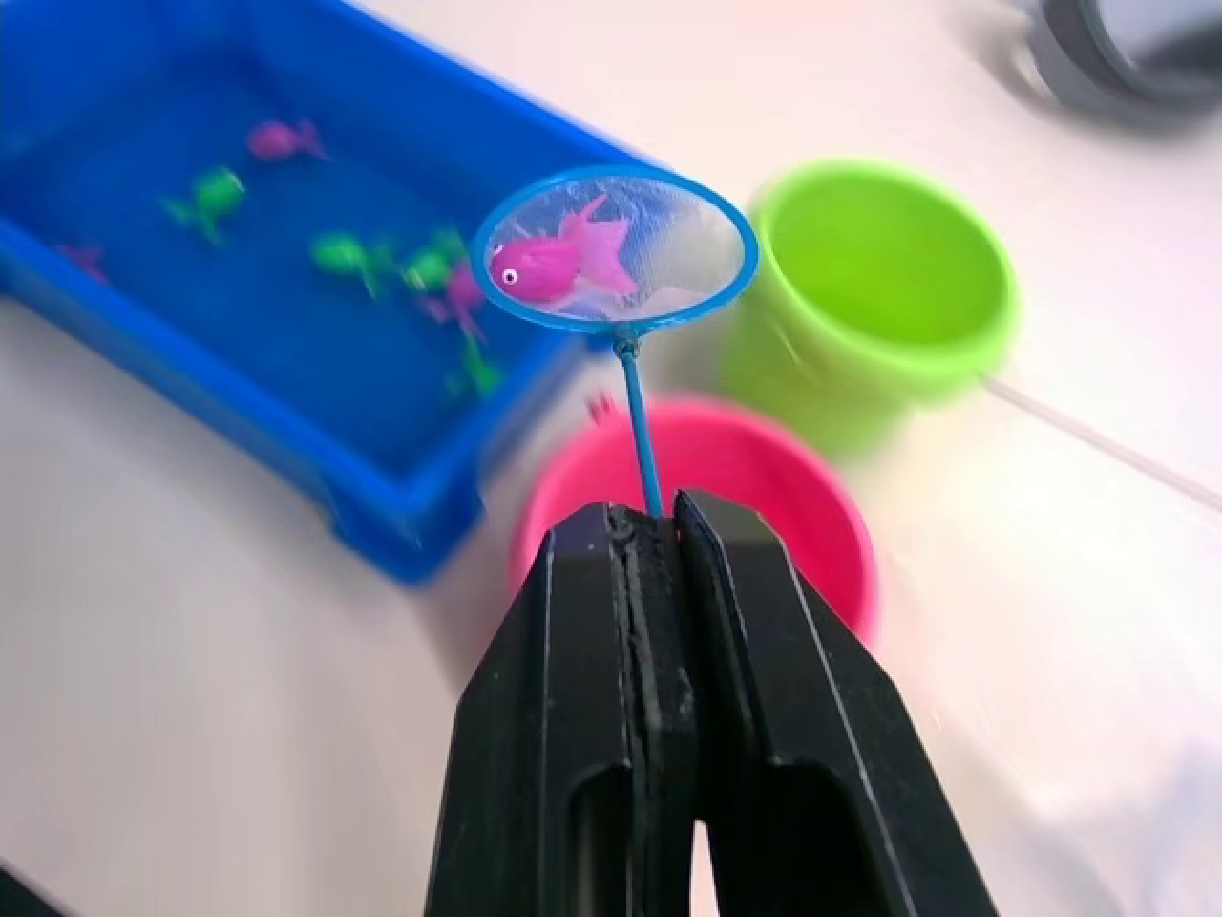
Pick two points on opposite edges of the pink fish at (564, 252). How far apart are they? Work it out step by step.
Physical span ~ 3.6 cm
Opposite edges: (492, 266), (621, 243)
Span in the image = sqrt((621 - 492)**2 + (266 - 243)**2) = 131 px
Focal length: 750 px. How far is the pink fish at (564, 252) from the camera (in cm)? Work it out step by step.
Distance from the camera = focal length * physical span / span in the image = 750 * 3.6 / 131 = 20.6 cm
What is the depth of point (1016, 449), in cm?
35.8
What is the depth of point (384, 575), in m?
0.283
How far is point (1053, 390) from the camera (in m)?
0.381
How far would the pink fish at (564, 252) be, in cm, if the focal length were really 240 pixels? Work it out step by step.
Distance from the camera = focal length * physical span / span in the image = 240 * 3.6 / 131 = 6.6 cm
